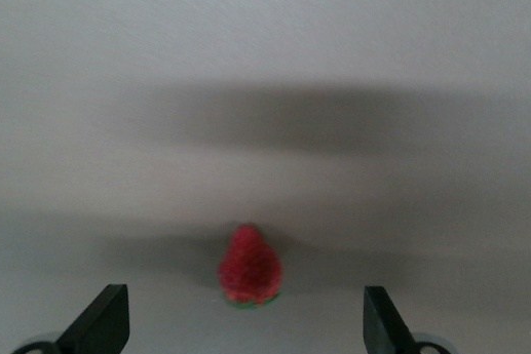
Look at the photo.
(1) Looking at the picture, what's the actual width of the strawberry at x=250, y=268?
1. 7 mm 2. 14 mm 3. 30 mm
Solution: 3
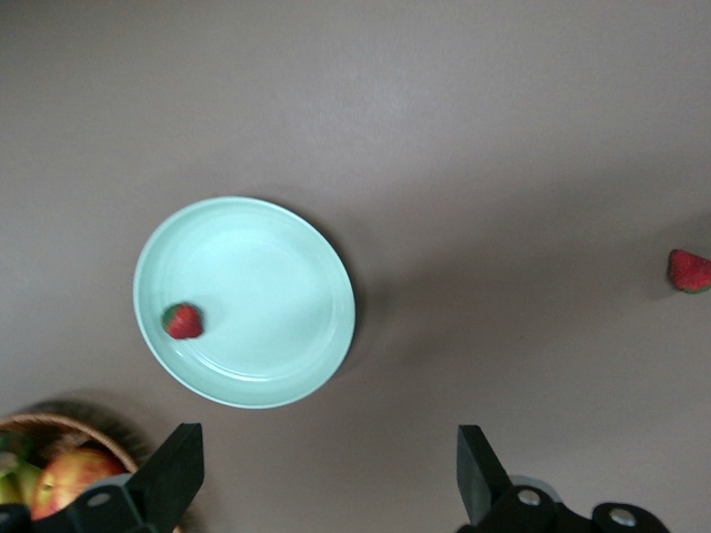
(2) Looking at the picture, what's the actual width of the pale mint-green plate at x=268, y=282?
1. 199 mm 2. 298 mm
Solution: 1
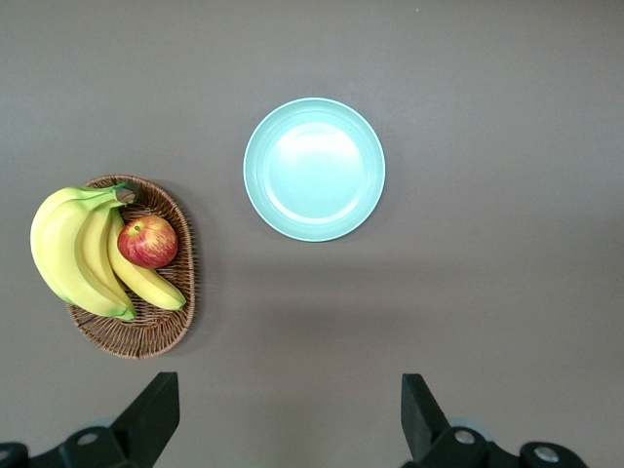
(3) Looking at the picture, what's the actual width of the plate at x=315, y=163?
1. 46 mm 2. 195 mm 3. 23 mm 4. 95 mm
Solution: 2
